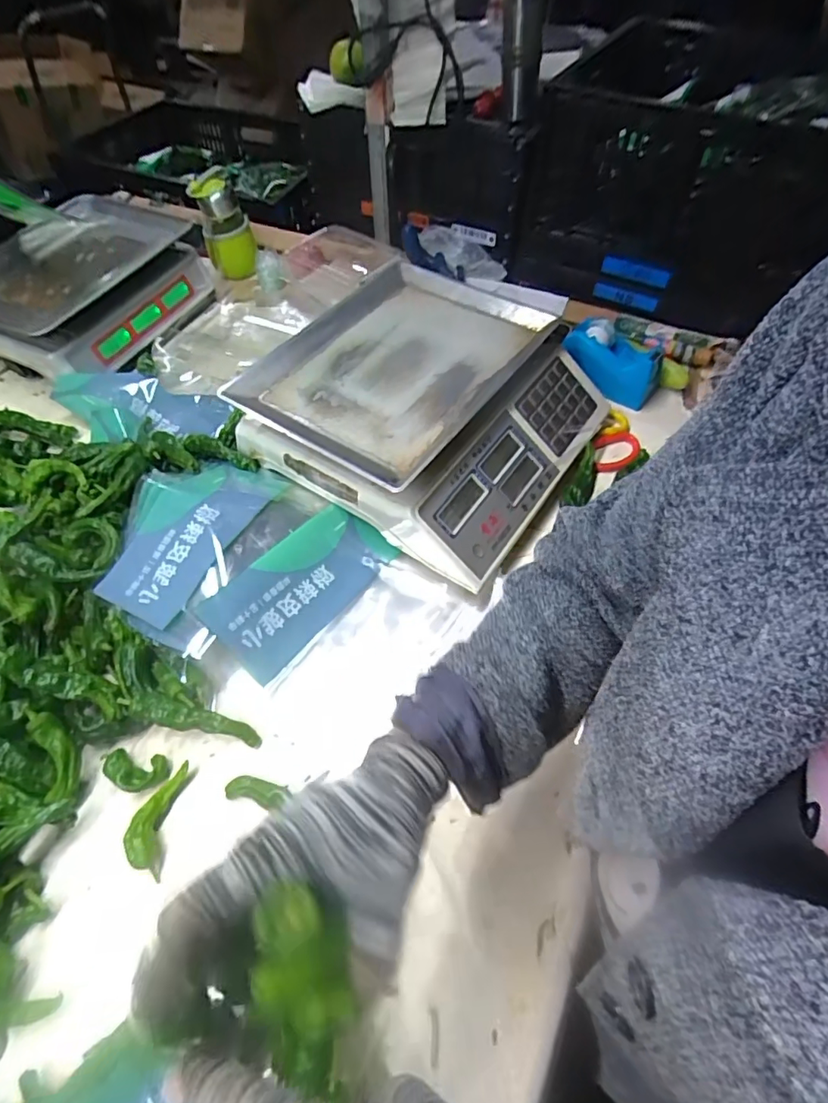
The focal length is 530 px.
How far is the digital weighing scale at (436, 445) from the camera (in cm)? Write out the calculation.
Opposite edges: (224, 386), (504, 561)
Physical size ≈ 40.8 cm
Size in pixels = √((504 − 224)² + (561 − 386)²) = 330 px
Distance = focal length × physical size / size in pixels = 530 × 40.8 / 330 = 65.5 cm
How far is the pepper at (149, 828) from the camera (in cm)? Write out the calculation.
Opposite edges: (185, 761), (148, 873)
Physical size ≈ 10.1 cm
Size in pixels = √((185 − 148)² + (873 − 761)²) = 118 px
Distance = focal length × physical size / size in pixels = 530 × 10.1 / 118 = 45.4 cm
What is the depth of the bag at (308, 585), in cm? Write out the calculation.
Opposite edges: (228, 651), (363, 522)
Physical size ≈ 20.1 cm
Size in pixels = √((363 − 228)² + (651 − 522)²) = 187 px
Distance = focal length × physical size / size in pixels = 530 × 20.1 / 187 = 57.0 cm
